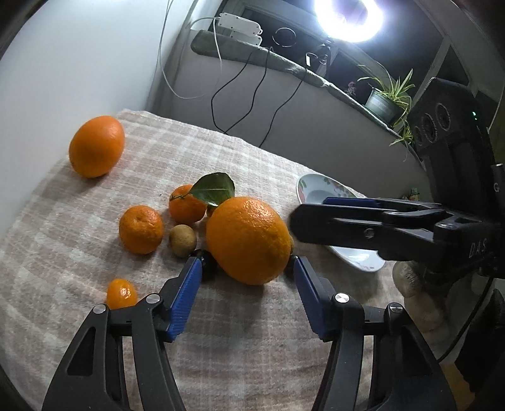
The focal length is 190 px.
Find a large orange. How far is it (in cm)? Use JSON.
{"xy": [248, 237], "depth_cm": 12.6}
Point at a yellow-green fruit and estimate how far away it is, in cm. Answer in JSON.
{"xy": [181, 237], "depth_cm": 15.0}
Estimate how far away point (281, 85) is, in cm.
48.5
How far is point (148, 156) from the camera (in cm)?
22.2
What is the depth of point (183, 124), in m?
0.31
